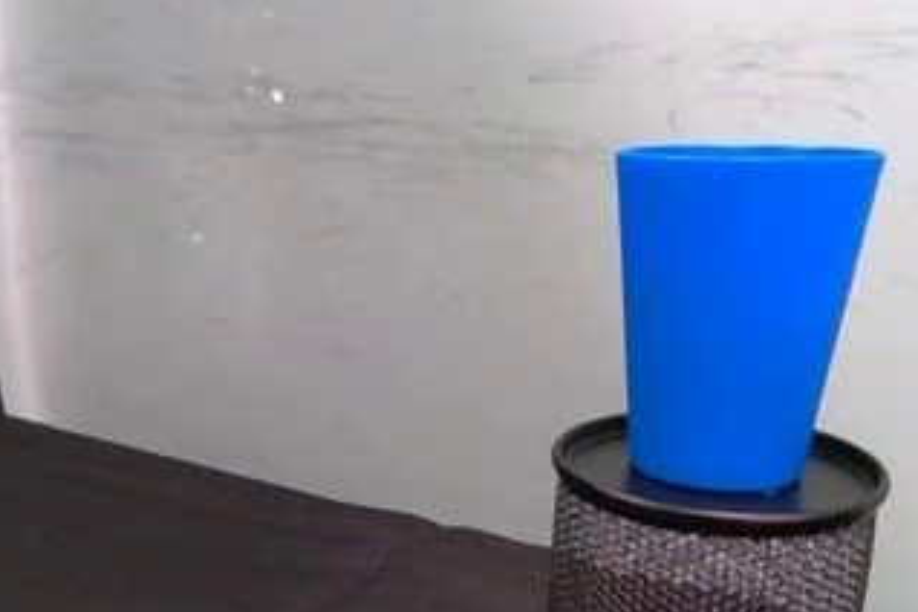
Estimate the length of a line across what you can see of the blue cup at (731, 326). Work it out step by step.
Real size: about 5.0 cm
Endpoints: (624, 326), (841, 326)
Size in pixels = 841 - 624 = 217 px
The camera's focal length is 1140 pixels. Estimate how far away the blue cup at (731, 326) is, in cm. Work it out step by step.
Depth = focal length * real size / size in pixels = 1140 * 5.0 / 217 = 26.3 cm
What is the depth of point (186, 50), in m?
0.899
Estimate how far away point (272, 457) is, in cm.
96.3
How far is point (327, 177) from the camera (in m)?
0.853
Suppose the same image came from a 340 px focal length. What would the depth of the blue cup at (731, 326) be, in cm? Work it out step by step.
Depth = focal length * real size / size in pixels = 340 * 5.0 / 217 = 7.8 cm
